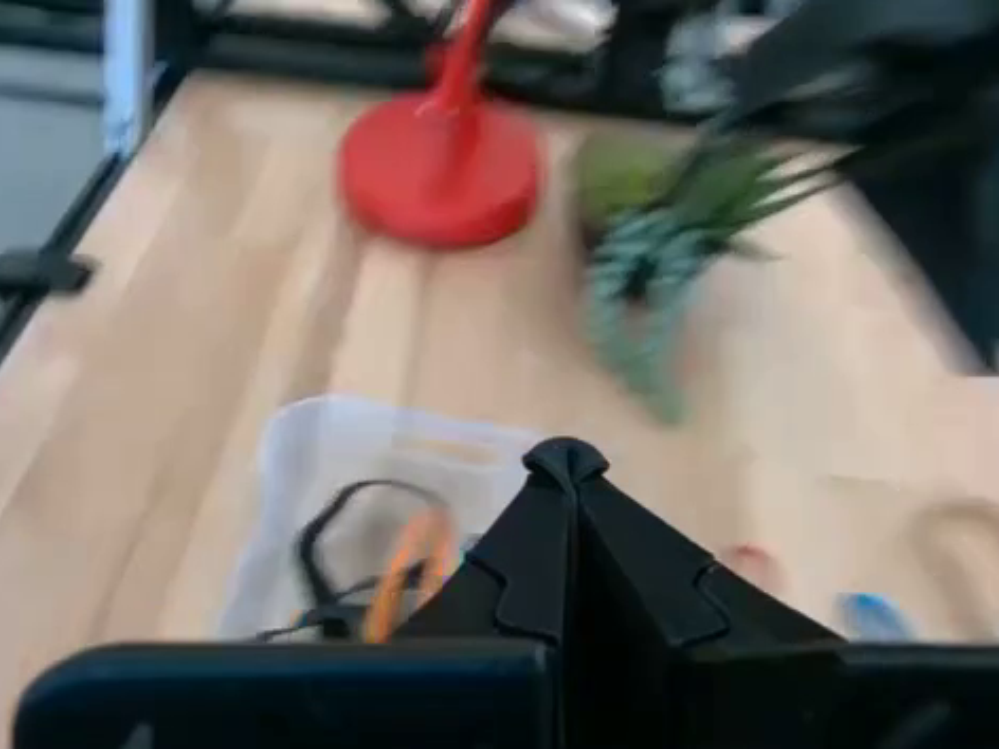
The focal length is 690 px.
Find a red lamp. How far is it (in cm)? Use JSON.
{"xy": [439, 161], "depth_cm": 46.1}
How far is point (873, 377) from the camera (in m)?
0.420
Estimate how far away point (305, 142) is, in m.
0.509
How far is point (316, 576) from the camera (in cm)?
31.7
